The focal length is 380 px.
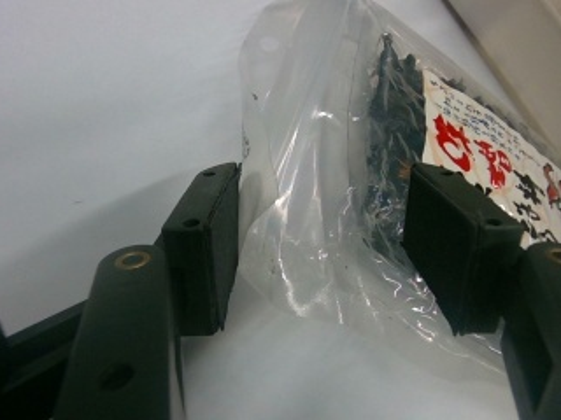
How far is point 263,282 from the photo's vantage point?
0.384 feet

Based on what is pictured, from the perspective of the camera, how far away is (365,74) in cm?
16.7

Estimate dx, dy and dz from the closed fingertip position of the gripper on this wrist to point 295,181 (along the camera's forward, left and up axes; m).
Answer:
(0.021, 0.005, 0.005)

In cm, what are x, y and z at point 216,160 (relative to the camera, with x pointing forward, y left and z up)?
(12.7, 2.1, 1.7)

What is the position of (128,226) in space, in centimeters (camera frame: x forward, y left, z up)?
(10.6, 4.1, -0.5)

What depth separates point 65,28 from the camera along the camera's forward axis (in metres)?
0.121

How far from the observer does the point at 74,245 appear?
0.322ft

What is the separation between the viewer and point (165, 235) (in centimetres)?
7.4

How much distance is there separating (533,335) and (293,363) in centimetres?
6.8

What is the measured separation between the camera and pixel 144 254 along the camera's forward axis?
0.074 metres

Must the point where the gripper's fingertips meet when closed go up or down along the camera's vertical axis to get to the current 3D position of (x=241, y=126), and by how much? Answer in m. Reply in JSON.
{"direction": "up", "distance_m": 0.025}

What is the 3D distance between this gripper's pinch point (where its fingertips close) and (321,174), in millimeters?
27

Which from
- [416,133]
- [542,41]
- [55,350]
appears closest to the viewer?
[55,350]

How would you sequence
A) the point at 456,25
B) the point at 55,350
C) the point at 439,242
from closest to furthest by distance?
1. the point at 55,350
2. the point at 439,242
3. the point at 456,25

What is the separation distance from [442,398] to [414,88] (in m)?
0.129

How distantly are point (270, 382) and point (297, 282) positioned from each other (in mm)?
30

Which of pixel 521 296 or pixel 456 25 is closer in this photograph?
pixel 521 296

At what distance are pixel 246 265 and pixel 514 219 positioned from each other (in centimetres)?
7.2

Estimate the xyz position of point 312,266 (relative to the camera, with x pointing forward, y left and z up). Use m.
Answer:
(0.122, -0.011, -0.018)

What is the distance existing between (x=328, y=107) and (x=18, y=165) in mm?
103

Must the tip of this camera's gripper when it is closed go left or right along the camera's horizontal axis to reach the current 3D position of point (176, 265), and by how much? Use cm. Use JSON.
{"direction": "left", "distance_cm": 3.1}

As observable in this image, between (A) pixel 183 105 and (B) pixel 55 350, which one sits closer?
(B) pixel 55 350

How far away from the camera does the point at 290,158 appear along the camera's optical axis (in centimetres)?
13.1

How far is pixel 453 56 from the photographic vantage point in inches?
9.94

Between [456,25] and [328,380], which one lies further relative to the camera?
[456,25]

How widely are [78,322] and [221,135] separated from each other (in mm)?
80

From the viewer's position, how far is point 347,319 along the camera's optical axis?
0.127 m
